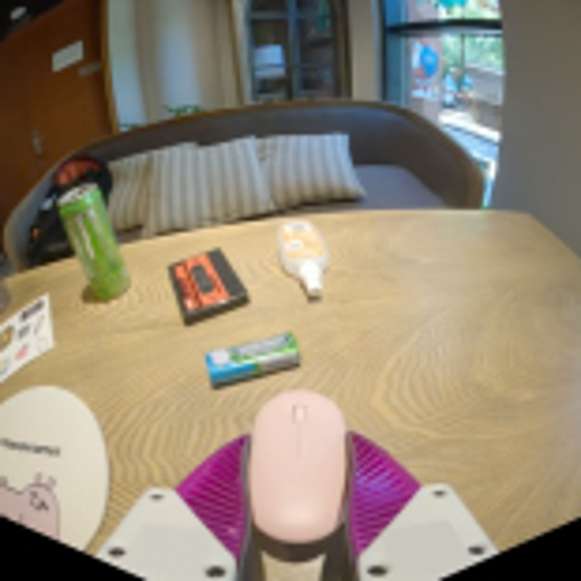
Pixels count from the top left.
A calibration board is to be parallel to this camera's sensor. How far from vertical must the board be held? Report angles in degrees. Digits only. 38
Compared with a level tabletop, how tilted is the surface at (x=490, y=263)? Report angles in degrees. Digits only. 0
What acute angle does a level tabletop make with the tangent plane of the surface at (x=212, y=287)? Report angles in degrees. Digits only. 1
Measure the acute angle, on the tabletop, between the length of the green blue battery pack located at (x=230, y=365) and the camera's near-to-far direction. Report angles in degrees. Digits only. 77
